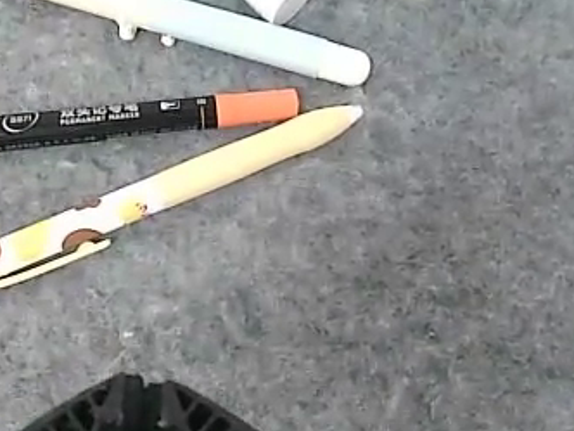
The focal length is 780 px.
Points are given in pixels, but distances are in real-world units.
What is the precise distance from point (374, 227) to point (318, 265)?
0.022 m

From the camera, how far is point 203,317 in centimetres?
23.6

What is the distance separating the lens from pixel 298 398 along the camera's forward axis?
0.231 meters

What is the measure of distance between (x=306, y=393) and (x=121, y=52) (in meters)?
0.128

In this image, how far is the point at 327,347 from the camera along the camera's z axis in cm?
23.7

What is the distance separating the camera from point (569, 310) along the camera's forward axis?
0.248 metres

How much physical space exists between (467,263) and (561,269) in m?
0.028

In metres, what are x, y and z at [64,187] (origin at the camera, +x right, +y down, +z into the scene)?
(-0.071, -0.009, 0.246)

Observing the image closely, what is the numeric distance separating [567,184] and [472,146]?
0.032m

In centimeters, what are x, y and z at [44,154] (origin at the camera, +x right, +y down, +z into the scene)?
(-7.9, -2.0, 24.9)

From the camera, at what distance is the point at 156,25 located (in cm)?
25.8

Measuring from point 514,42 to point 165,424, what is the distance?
0.675ft

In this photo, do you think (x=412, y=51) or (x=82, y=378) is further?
(x=412, y=51)

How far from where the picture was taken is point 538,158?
0.863 feet

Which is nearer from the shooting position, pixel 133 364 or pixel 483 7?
pixel 133 364

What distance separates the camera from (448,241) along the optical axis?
25.2cm

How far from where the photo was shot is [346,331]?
0.784 ft

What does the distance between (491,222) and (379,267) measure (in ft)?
0.127

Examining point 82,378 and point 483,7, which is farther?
point 483,7

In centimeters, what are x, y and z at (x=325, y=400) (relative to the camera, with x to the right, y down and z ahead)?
(1.2, 5.5, 23.1)

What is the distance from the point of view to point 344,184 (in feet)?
0.836
